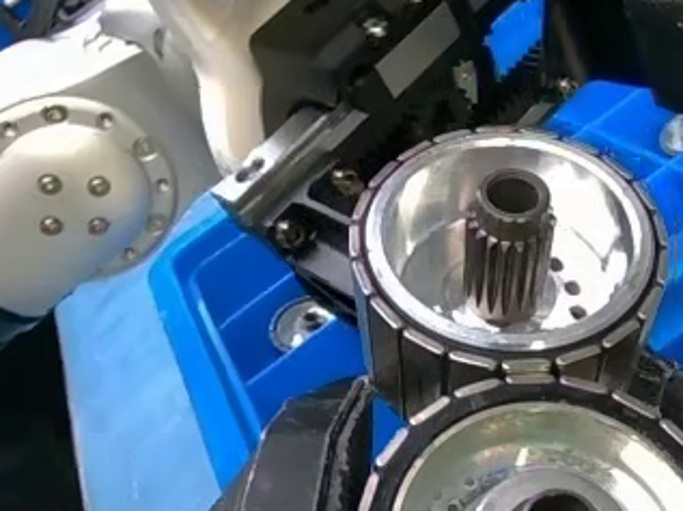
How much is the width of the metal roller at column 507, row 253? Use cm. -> 3.5
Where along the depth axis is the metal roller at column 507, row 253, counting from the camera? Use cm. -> 9.1
